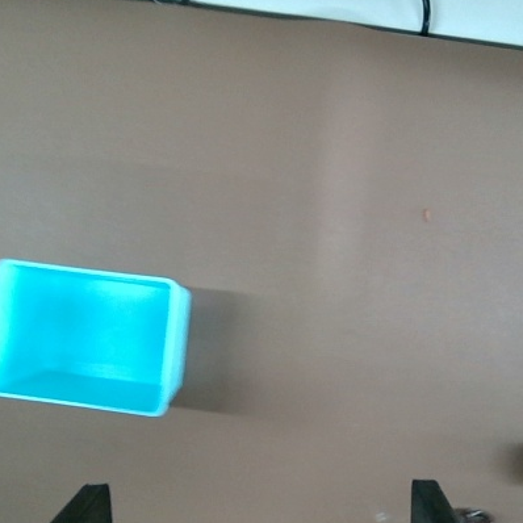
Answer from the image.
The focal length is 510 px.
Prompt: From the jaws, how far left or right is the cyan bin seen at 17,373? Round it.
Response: Left by 9 in

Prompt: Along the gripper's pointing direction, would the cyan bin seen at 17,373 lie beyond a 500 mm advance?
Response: No

